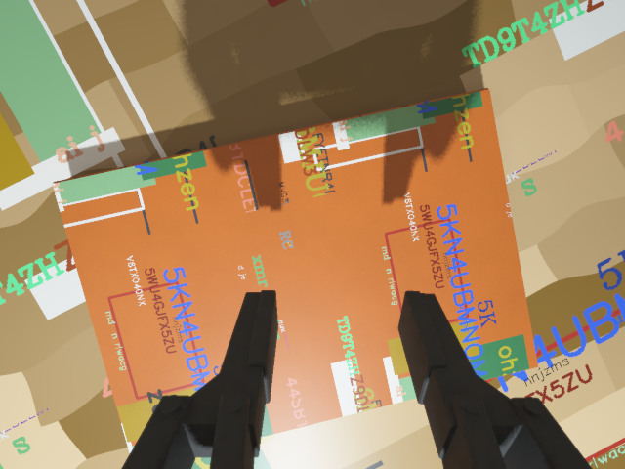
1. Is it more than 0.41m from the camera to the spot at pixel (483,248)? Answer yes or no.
no
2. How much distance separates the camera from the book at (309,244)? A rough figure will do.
0.17m
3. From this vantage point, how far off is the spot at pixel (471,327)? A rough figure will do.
0.18m
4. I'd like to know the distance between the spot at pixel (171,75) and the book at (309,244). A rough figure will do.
0.11m
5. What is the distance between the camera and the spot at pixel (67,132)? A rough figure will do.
0.17m
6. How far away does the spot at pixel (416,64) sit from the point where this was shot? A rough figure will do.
0.18m
